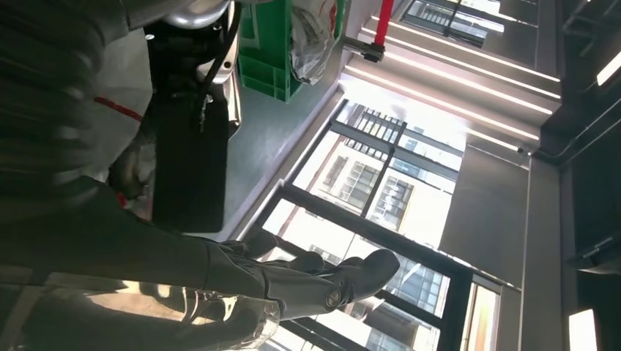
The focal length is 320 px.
> the depth at the spot at pixel (255, 28)?
0.537 m
> I'd like the distance from the camera to the spot at pixel (254, 28).
0.536 m
